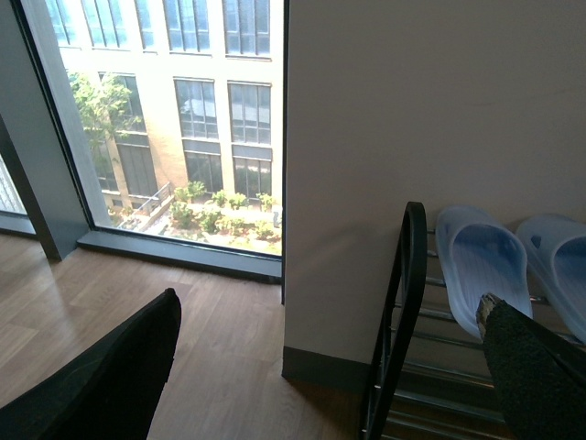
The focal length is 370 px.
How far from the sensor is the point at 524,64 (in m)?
0.43

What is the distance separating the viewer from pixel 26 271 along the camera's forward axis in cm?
118.0

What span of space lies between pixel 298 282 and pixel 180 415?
0.40 m

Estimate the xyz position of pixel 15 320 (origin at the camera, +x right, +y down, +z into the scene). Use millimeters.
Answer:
(-783, 268, 1021)

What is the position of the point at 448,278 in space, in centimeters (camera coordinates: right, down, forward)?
(17.7, 6.0, 41.4)

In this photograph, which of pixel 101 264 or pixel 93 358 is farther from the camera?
pixel 101 264

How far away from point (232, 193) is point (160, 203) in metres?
0.27

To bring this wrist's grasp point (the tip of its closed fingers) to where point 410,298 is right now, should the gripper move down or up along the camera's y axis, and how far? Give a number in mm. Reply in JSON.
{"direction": "down", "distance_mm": 62}

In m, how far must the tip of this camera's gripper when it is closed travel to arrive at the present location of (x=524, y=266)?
0.41

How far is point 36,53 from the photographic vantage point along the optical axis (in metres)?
1.00

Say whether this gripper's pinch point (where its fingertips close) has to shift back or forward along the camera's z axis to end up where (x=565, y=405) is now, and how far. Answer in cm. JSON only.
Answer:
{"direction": "back", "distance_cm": 3.2}

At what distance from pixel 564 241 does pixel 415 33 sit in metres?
0.30

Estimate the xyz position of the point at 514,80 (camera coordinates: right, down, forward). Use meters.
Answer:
(0.268, -0.175, 0.439)

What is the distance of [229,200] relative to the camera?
44.35 inches

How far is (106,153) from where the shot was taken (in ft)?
3.78

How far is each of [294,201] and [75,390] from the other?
538mm

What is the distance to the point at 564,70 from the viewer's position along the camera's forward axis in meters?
0.42

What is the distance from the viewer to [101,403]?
0.215 ft

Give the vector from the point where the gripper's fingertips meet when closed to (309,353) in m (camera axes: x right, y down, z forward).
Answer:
(0.029, 0.258, 0.694)

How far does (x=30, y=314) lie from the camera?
3.388 feet

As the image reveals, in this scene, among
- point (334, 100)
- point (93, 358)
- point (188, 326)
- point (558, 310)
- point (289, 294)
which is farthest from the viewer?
point (188, 326)

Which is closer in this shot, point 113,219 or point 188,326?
point 188,326

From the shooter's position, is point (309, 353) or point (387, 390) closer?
point (387, 390)

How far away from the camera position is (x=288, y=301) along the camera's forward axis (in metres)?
0.72

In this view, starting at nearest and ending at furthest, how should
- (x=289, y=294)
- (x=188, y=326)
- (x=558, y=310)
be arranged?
(x=558, y=310) → (x=289, y=294) → (x=188, y=326)

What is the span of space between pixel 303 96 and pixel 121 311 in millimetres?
839

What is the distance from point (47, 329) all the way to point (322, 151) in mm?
927
